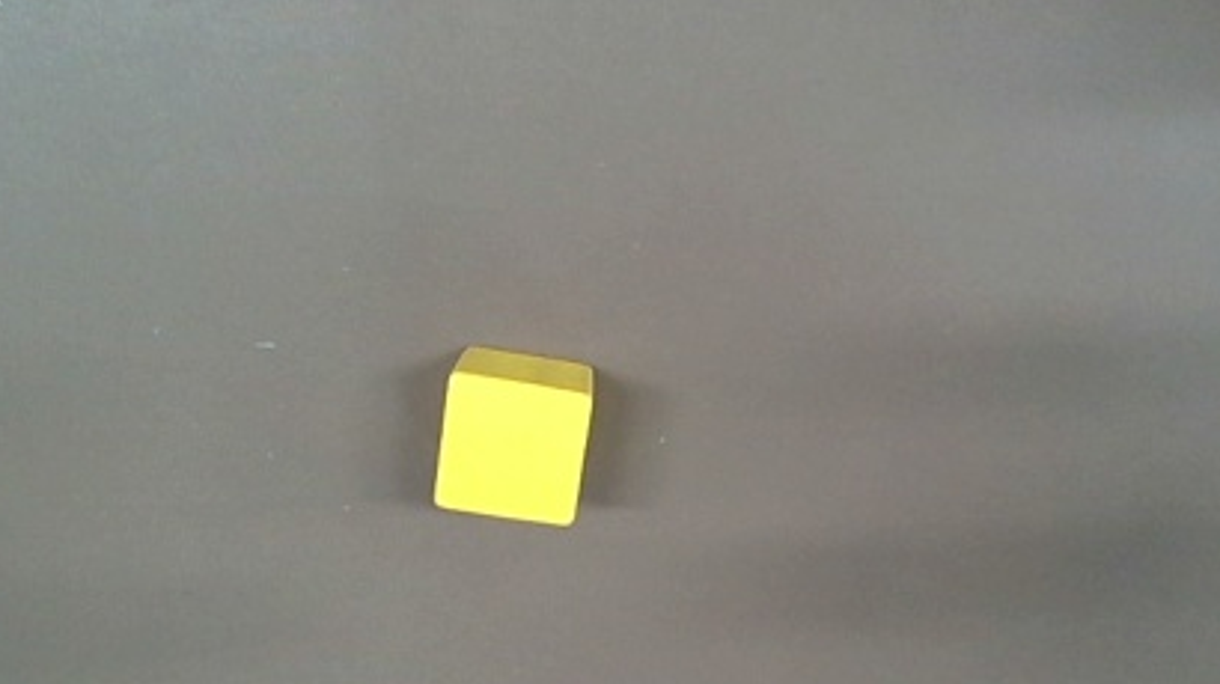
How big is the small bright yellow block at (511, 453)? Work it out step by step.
Physical size ≈ 5.8 cm
Edge pixels: (502, 514), (526, 355)
Apparent size = sqrt((526 - 502)^2 + (514 - 355)^2) = 161 px
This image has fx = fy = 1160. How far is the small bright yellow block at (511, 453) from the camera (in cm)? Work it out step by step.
Distance from the camera = focal length * physical size / apparent size = 1160 * 5.8 / 161 = 41.8 cm
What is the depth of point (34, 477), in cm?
43.7
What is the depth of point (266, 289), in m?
0.423
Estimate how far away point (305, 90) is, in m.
0.405
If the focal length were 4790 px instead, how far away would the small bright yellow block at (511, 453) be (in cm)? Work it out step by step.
Distance from the camera = focal length * physical size / apparent size = 4790 * 5.8 / 161 = 172.6 cm
